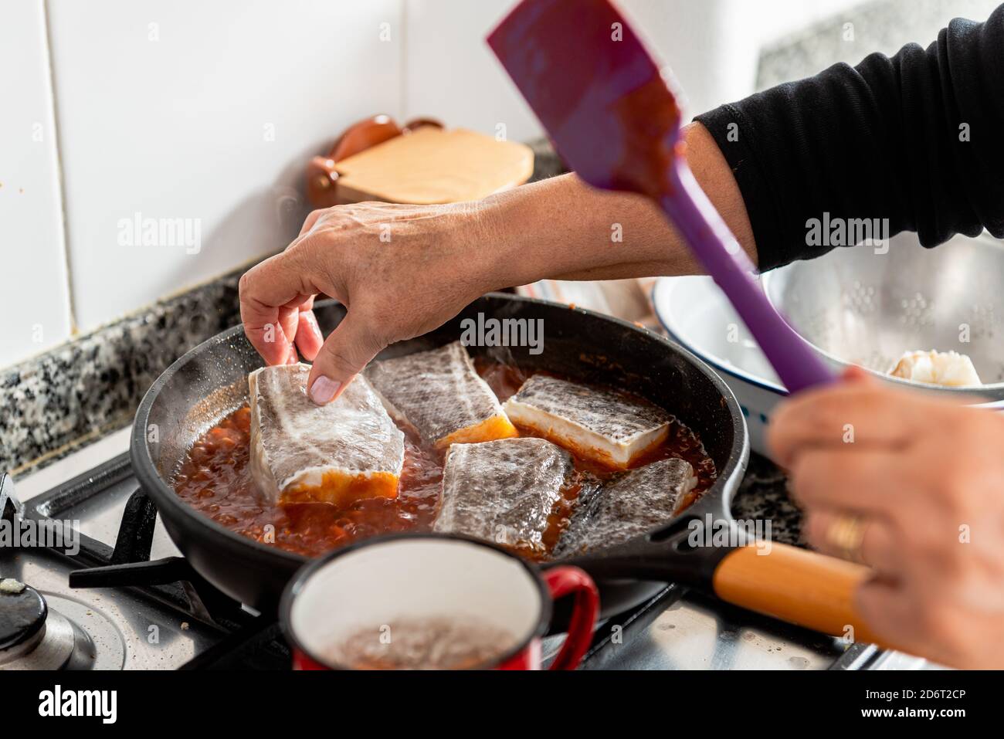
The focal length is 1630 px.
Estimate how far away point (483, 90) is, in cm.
110.0
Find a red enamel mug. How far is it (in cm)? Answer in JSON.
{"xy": [431, 605], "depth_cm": 57.6}
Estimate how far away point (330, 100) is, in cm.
98.5
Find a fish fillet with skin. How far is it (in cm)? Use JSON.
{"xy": [588, 418], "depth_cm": 80.3}
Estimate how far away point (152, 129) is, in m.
0.88
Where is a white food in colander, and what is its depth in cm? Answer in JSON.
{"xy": [937, 368], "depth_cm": 92.9}
